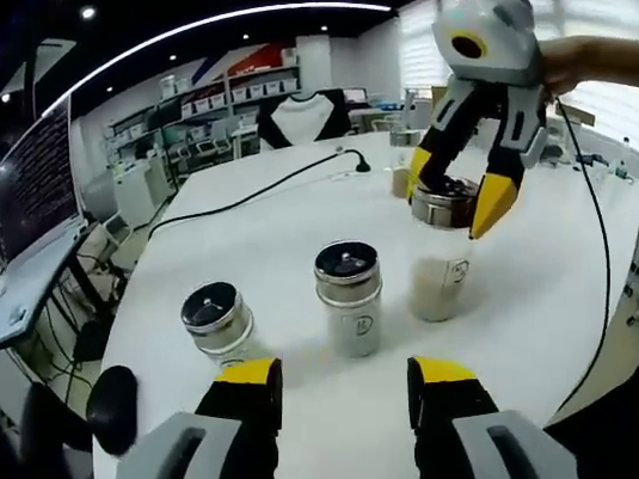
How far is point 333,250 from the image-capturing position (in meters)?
0.175

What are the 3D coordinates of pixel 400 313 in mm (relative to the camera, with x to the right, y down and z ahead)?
(77, 71, 224)

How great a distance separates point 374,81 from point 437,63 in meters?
1.817

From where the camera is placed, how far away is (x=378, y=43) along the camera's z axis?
359.1cm

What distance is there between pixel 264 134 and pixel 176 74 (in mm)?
4529

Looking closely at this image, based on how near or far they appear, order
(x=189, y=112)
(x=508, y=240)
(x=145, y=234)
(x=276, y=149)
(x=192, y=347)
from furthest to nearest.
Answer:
(x=189, y=112)
(x=145, y=234)
(x=276, y=149)
(x=508, y=240)
(x=192, y=347)

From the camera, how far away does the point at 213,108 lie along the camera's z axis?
4002 millimetres

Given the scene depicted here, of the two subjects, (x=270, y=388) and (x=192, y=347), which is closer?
(x=270, y=388)

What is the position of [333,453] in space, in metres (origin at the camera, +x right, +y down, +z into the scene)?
(0.005, 0.144, 0.125)

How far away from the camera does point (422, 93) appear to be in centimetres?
314.1

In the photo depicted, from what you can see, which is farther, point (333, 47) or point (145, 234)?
point (333, 47)

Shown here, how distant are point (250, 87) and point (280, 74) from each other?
2.083 ft

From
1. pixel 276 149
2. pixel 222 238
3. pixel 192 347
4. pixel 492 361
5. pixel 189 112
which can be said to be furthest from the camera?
pixel 189 112

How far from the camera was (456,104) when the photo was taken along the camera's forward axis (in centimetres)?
16.2

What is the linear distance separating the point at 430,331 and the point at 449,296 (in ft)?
0.121

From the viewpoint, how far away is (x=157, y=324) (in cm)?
25.3

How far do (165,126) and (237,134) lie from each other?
1259mm

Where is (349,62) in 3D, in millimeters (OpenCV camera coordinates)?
(508, -3716, 4307)

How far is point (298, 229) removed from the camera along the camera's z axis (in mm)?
398

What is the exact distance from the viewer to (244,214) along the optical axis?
1.594ft

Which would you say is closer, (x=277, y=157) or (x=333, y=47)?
(x=277, y=157)

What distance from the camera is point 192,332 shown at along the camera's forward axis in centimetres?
13.2

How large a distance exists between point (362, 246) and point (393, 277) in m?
0.116
